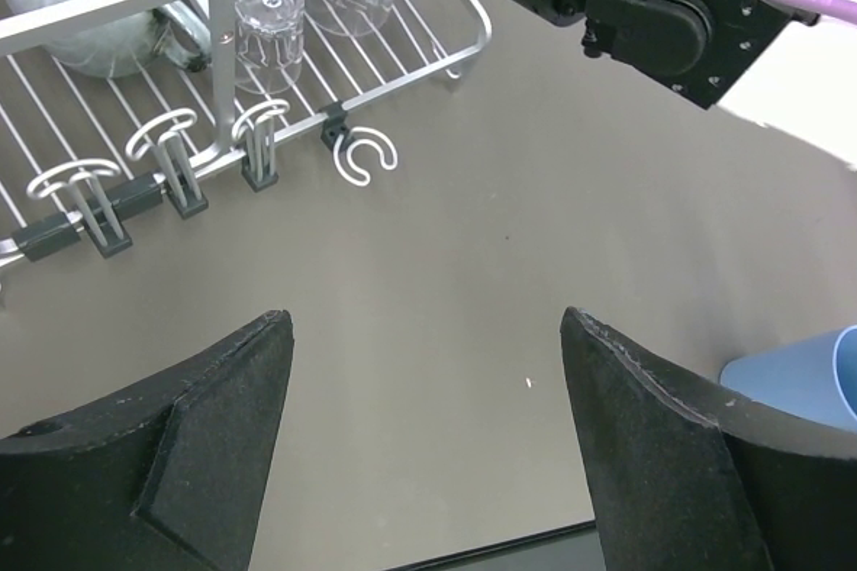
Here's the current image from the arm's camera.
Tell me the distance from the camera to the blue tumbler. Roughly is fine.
I'd say 447 millimeters.
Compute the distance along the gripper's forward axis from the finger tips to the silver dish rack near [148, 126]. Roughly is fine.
169 millimeters along the approach axis.
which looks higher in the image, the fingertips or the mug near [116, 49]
In the image, the mug near [116, 49] appears higher than the fingertips.
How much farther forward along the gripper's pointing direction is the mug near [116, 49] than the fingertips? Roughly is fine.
Approx. 253 millimeters.
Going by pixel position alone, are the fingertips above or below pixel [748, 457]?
In the photo, the fingertips are above pixel [748, 457].
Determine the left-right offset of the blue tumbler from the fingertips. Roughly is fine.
318 millimeters right.
